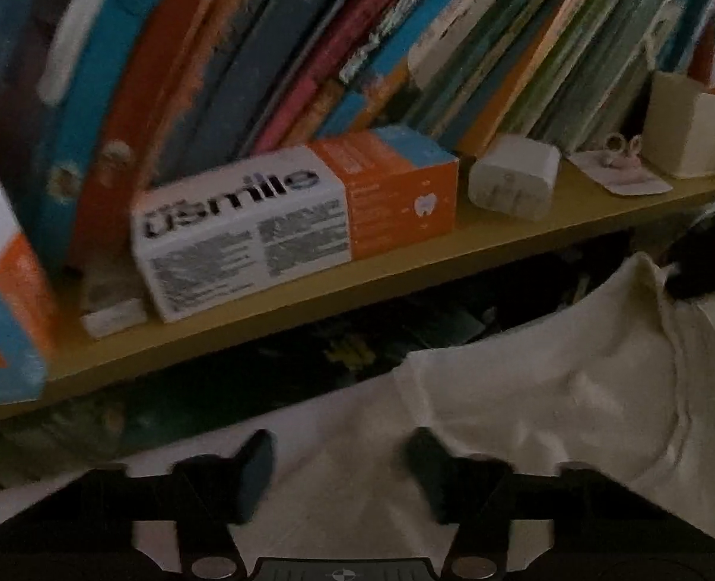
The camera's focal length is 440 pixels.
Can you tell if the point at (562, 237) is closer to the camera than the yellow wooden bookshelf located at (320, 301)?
No.
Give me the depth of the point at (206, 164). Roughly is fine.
8 in.
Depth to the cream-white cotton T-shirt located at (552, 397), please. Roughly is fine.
7 in.
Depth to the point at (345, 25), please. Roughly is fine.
7 in.
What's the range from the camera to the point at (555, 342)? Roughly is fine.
8 in.
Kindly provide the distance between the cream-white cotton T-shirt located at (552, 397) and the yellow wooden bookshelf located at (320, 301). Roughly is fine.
4 in.
